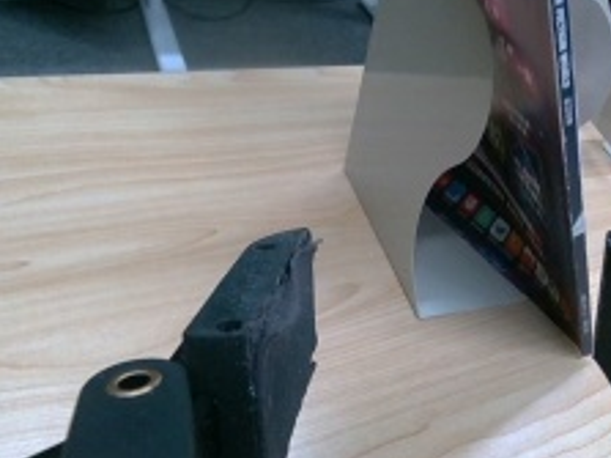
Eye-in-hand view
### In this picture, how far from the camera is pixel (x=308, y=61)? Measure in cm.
180.2

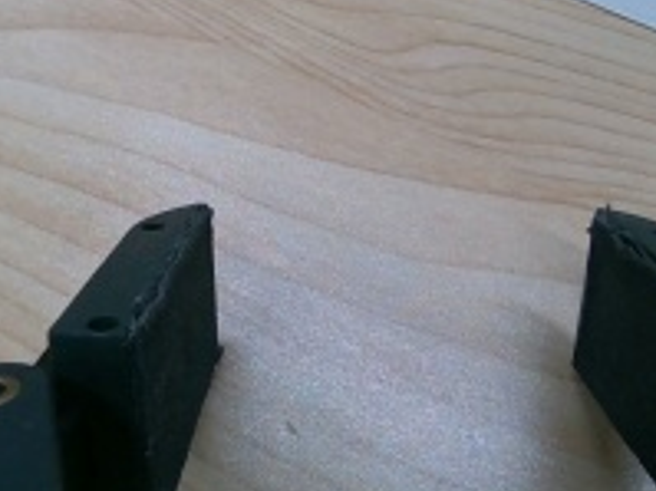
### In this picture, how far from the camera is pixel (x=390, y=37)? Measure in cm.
15.0

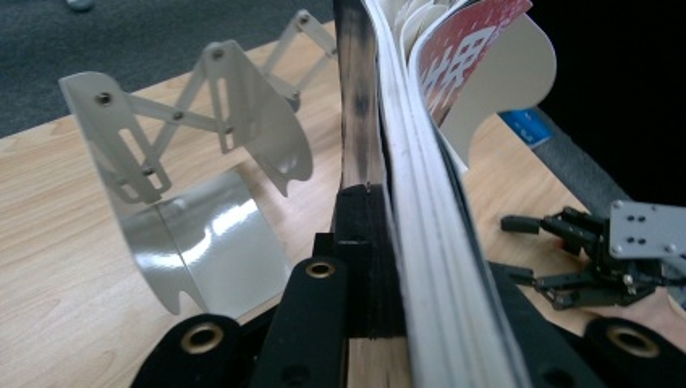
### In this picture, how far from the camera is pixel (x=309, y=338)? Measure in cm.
5.8

